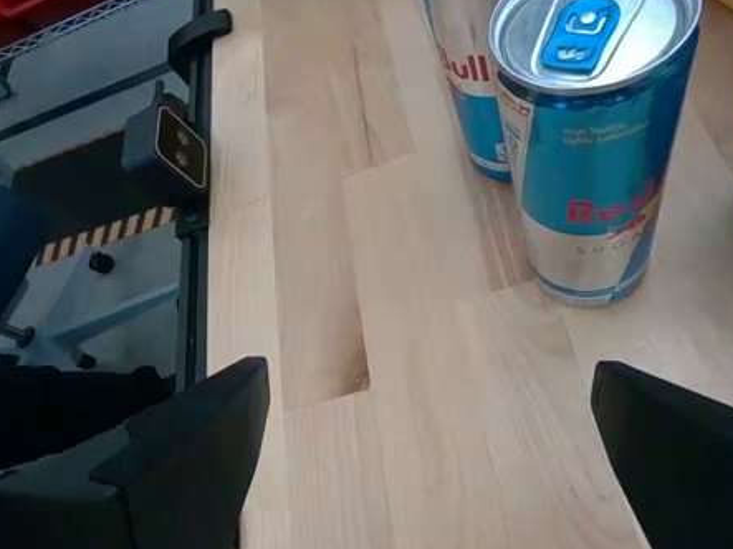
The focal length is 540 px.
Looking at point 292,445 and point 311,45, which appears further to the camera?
point 311,45

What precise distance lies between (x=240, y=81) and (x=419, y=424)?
0.29 m

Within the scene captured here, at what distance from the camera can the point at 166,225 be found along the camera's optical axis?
4.801 feet

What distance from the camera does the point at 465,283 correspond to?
0.26 meters

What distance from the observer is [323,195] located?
31.9 centimetres

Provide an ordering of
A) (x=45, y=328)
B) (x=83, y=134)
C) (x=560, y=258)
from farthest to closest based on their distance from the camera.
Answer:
(x=83, y=134) > (x=45, y=328) > (x=560, y=258)

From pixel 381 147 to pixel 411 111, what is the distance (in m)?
0.03

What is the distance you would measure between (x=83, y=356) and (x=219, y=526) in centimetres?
143.2

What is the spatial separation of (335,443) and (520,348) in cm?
9.6

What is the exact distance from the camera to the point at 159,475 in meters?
0.07

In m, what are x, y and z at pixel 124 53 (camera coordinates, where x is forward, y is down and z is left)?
(1.935, -0.785, 0.858)

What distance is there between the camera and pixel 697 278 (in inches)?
8.90

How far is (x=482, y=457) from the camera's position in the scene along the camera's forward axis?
224 millimetres

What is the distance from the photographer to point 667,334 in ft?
0.72

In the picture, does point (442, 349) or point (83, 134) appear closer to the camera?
point (442, 349)

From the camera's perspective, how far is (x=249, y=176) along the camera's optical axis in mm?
349

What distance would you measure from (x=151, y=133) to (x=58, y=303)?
1355mm

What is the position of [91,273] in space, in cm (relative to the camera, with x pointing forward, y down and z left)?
(147.8, -0.2, 74.8)

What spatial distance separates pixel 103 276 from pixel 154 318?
0.809ft

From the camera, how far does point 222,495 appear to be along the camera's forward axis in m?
0.08

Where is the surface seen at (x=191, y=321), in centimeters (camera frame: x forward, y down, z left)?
(31.3, 2.7, 10.1)

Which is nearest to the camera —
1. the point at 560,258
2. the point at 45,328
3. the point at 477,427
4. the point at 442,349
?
the point at 560,258

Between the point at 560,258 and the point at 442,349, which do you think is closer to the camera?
the point at 560,258
